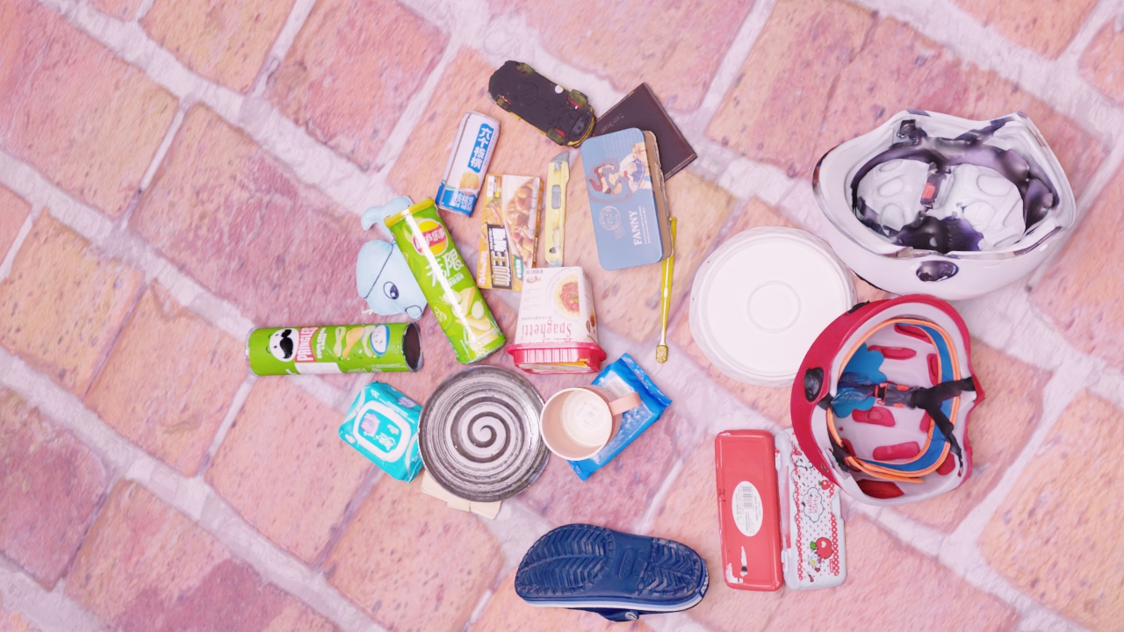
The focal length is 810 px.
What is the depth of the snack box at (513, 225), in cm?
107.7
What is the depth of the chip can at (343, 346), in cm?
110.5
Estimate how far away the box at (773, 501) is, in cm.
99.7
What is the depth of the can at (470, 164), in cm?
107.4
